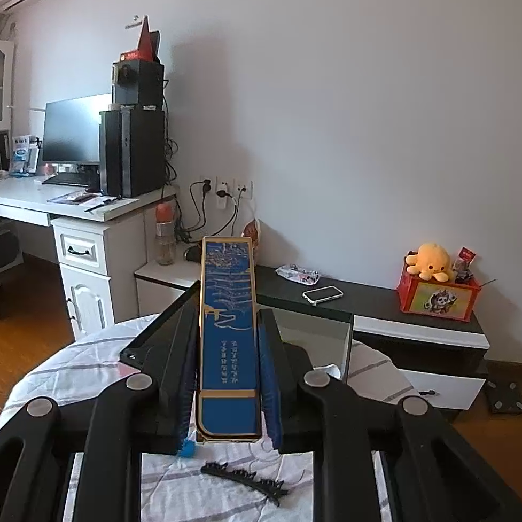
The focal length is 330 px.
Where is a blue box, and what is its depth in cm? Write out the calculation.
Pixel: (228, 341)
Opposite edges: (200, 340), (257, 339)
Apparent span = √((257 − 200)² + (340 − 339)²) = 57 px
Real span ≈ 1.8 cm
Distance from the camera = focal length × real span ÷ apparent span = 330 × 1.8 ÷ 57 = 10.4 cm
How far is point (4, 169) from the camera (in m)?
2.017
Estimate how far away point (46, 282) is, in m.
1.989
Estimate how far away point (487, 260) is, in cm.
111.1
